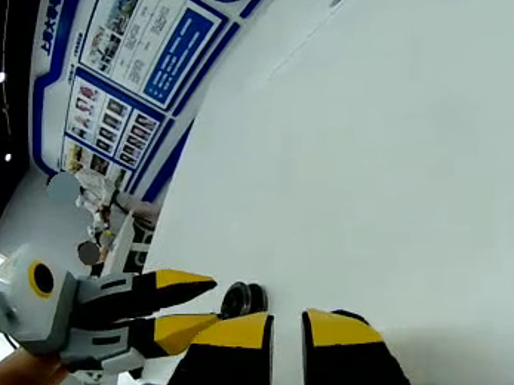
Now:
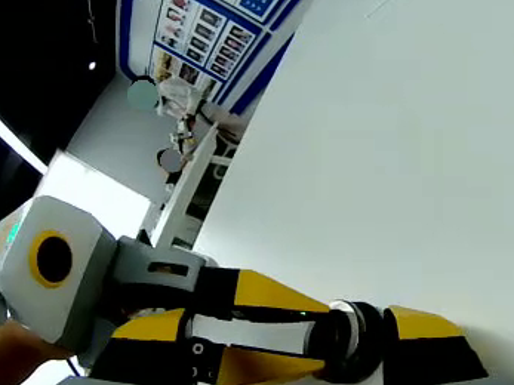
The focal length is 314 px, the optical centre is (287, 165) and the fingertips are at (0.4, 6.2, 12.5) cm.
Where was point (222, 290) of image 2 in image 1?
[148, 284]
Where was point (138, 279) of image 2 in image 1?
[95, 296]
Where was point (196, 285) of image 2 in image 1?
[132, 286]
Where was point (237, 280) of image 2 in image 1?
[155, 277]
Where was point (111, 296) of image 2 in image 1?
[78, 314]
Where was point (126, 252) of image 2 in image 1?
[83, 284]
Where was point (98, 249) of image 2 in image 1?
[67, 280]
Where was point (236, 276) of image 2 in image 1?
[154, 275]
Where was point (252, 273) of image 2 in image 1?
[165, 271]
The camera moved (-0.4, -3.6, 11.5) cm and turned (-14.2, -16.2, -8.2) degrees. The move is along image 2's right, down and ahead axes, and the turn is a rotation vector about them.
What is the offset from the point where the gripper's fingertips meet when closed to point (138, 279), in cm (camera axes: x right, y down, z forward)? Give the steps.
Match in image 1: (95, 296)
Lens distortion: large, but it has little effect on this depth
Corrected for the turn = (95, 296) rotated by (14.2, 16.2, 8.2) degrees = (200, 184)
Shift in y = 184 - 279 = -95 px
Pixels from centre = 184 - 165 = 19 px
Depth = (focal length * move down - pixels from centre * move ahead) / shift = (314 * (-3.6) - 19 * 11.5) / (-95) = (-1130.4 - 218.5) / (-95) = -1348.9 / (-95) = 14.2 cm
Right of the camera: about -7.7 cm
Down from the camera: about 5.9 cm
Offset = (right, down, depth) - fingertips = (-7.7, 5.9, 14.2) - (0.4, 6.2, 12.5) = (-8.1, -0.3, 1.7) cm
Between the fingers? no
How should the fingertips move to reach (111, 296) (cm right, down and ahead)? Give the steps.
Match in image 1: (78, 314)
Lens distortion: large, but it has little effect on this depth
Corrected for the turn = (78, 314) rotated by (14.2, 16.2, 8.2) degrees = (187, 195)
Shift in y = 195 - 296 = -101 px
Pixels from centre = 195 - 165 = 30 px
Depth = (focal length * move down - pixels from centre * move ahead) / shift = (314 * (-3.6) - 30 * 11.5) / (-101) = (-1130.4 - 345) / (-101) = -1475.4 / (-101) = 14.6 cm
Right of the camera: about -9.9 cm
Down from the camera: about 7.4 cm
Offset = (right, down, depth) - fingertips = (-9.9, 7.4, 14.6) - (0.4, 6.2, 12.5) = (-10.3, 1.2, 2.1) cm
Between the fingers? no
